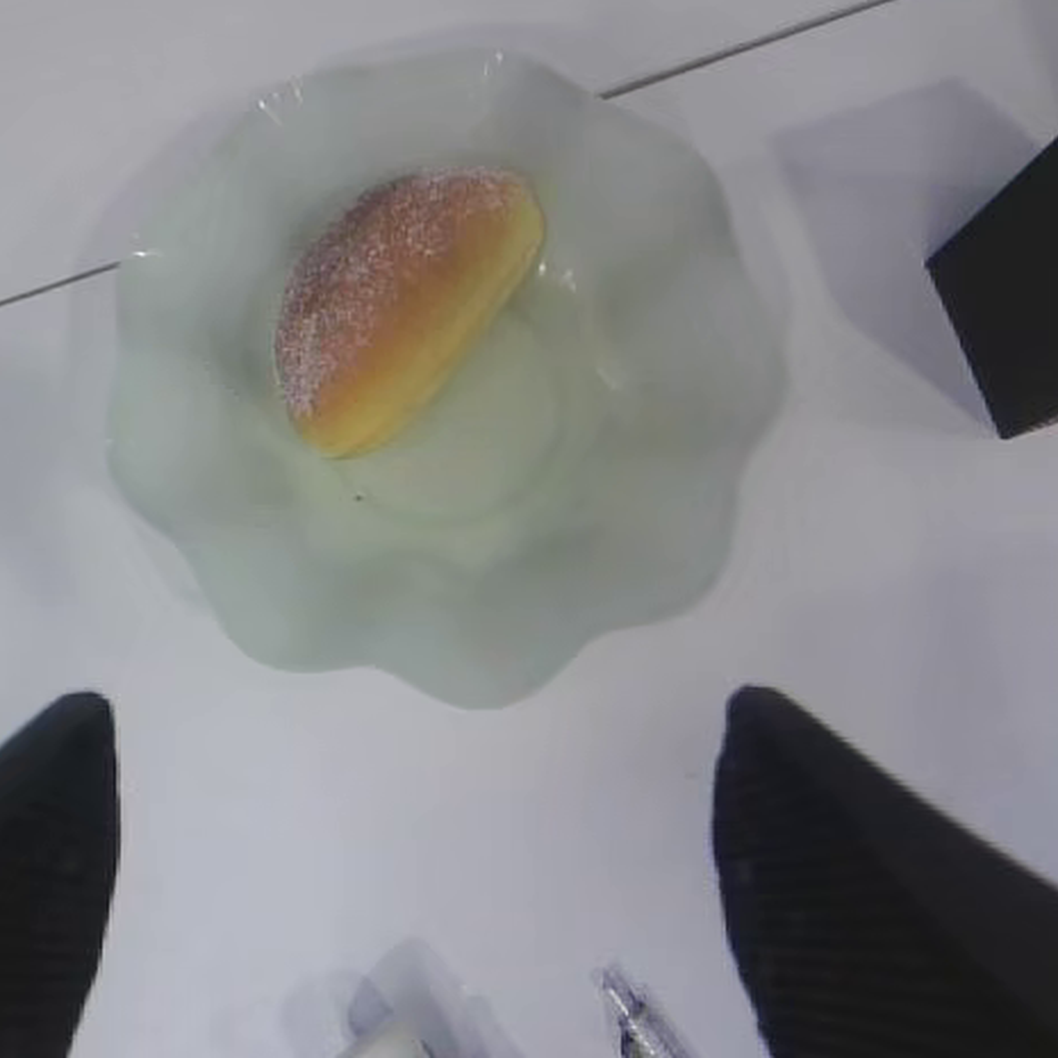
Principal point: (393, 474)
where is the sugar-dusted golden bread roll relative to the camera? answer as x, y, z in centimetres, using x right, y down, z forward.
(0.2, -6.0, 35.4)
